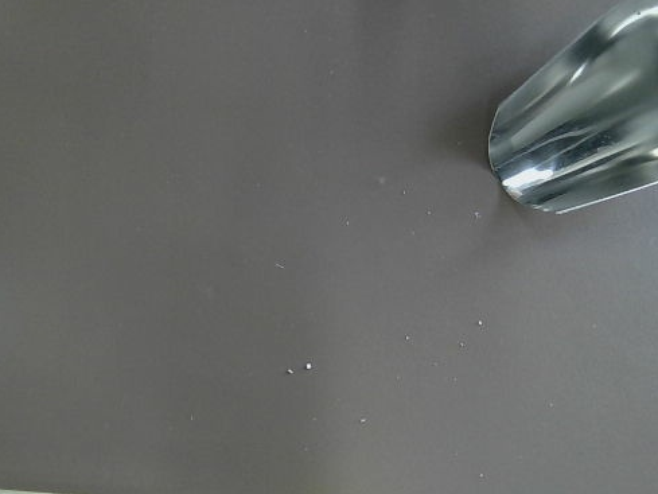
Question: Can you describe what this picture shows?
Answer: A plain, dark grey-brown surface fills most of the view, with small pale specks scattered over it. A shiny, curved metal piece that looks like a scoop reaches in from the upper right.

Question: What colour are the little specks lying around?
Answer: They are white or very pale.

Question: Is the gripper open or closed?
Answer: I can't tell, because no gripper fingers that open or close can be clearly seen here.

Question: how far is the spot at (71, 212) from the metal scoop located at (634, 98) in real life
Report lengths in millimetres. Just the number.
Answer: 324

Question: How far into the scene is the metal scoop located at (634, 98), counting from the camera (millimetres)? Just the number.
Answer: 327

